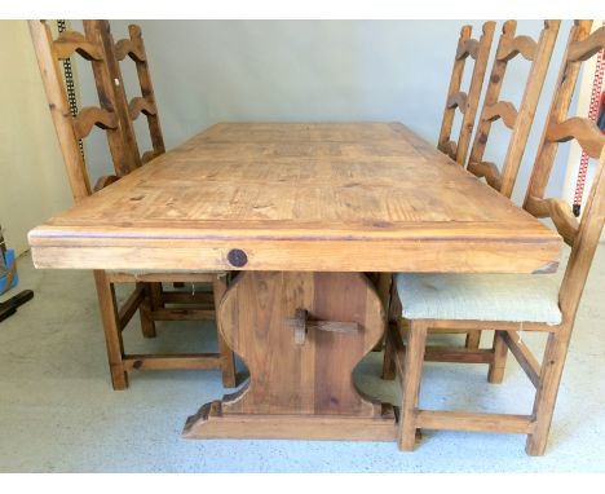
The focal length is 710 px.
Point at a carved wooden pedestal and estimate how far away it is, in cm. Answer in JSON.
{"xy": [297, 360], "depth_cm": 169.8}
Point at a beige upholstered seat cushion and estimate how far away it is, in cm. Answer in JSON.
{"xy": [480, 296], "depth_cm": 158.6}
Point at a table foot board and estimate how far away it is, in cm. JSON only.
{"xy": [288, 427], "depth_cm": 174.0}
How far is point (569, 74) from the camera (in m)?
1.657
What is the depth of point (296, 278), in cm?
160.9
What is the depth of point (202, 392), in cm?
194.5
